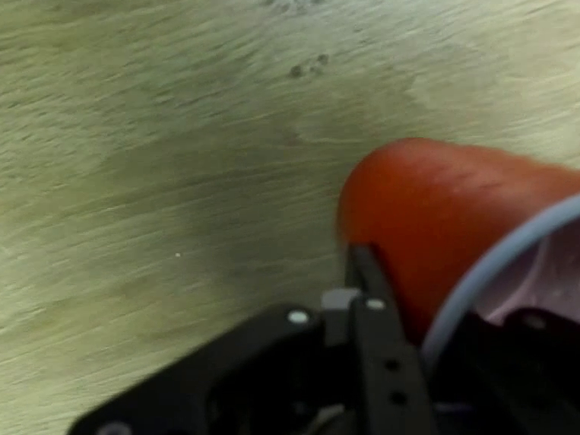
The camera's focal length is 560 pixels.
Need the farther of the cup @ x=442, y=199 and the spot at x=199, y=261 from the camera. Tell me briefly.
It's the spot at x=199, y=261.
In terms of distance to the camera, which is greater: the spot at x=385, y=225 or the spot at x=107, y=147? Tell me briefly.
That's the spot at x=107, y=147.
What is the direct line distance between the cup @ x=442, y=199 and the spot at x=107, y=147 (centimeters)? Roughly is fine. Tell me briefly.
That's roughly 16 cm.
